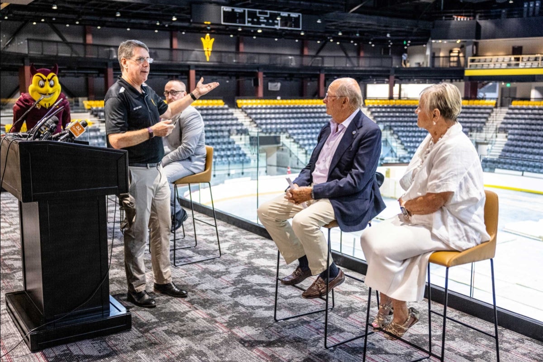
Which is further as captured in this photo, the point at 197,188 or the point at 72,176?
the point at 197,188

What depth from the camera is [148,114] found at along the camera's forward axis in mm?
2887

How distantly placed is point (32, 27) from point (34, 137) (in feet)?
57.3

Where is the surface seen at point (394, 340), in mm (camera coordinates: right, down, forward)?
(618, 805, 2533)

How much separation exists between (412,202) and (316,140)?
3.99 ft

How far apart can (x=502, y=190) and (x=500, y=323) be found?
41.7 inches

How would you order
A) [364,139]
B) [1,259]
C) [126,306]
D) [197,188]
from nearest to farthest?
1. [364,139]
2. [126,306]
3. [1,259]
4. [197,188]

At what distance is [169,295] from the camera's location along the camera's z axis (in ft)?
10.4

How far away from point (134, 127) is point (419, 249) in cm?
169

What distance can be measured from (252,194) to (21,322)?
9.68 feet

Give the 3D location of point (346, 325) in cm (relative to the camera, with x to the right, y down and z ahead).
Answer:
(40, 78, 271)

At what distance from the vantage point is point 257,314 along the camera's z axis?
287 cm

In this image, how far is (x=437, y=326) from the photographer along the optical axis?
2678mm

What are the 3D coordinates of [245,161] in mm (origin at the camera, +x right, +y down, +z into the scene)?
(-274, -206, 5395)

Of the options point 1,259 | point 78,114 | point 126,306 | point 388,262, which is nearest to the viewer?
point 388,262

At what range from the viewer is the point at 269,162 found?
201 inches

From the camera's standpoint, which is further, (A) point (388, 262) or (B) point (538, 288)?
(B) point (538, 288)

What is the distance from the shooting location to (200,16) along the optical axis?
1568cm

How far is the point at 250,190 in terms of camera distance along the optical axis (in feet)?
17.4

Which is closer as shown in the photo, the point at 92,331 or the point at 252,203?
the point at 92,331

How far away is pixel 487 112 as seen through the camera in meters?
12.4

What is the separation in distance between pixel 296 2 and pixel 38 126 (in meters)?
15.0

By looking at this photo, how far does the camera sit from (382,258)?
6.88 feet
